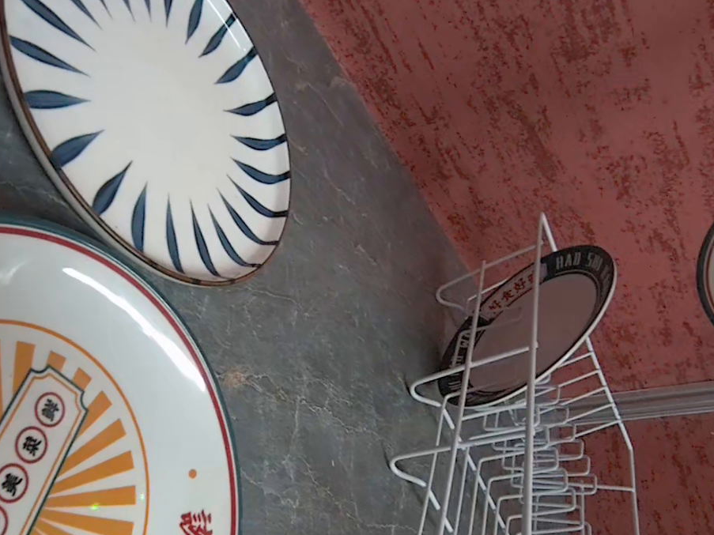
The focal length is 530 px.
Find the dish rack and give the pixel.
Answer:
(530, 480)

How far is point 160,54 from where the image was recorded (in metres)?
0.301

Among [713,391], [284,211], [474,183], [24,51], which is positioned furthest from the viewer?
[713,391]

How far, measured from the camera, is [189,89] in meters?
0.317

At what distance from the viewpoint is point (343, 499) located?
364 mm

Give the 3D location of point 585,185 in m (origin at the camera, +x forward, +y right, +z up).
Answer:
(0.662, 0.244, 0.082)

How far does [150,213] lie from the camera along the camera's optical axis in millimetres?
261

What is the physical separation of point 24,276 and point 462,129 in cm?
51.8

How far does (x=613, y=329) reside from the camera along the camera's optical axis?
0.848m

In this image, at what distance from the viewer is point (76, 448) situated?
18.7cm

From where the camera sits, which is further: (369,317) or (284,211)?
(369,317)

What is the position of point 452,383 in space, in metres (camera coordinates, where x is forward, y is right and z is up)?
(0.538, 0.087, -0.106)

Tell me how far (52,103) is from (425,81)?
1.393 feet

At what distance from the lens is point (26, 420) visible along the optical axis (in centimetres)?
17.3

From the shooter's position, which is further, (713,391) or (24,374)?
(713,391)

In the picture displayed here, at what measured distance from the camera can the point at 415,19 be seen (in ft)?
1.765

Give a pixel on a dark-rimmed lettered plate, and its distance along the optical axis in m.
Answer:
(563, 305), 0.503 m

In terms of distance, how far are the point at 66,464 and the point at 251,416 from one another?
0.426 feet

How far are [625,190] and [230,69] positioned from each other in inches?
19.00
